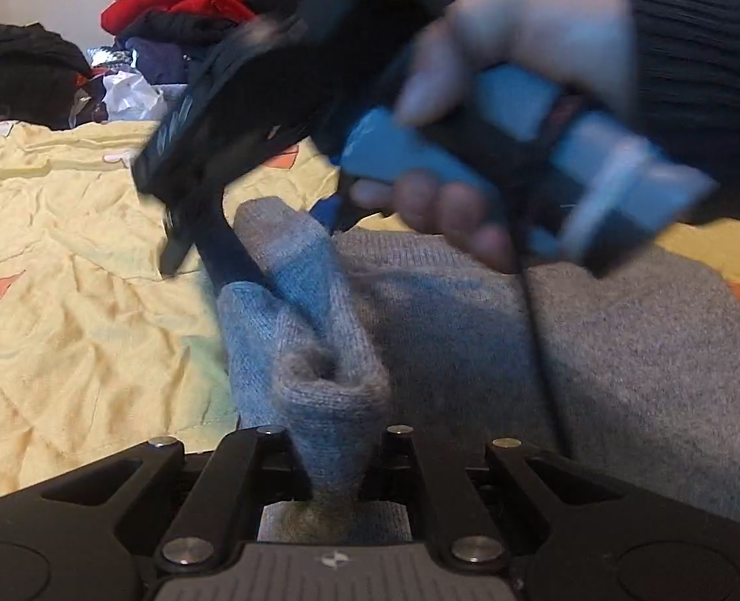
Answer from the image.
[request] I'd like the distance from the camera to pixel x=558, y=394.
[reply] 9.1 in
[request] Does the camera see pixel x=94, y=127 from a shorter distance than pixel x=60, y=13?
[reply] yes
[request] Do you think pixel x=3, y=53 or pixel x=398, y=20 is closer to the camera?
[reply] pixel x=398, y=20
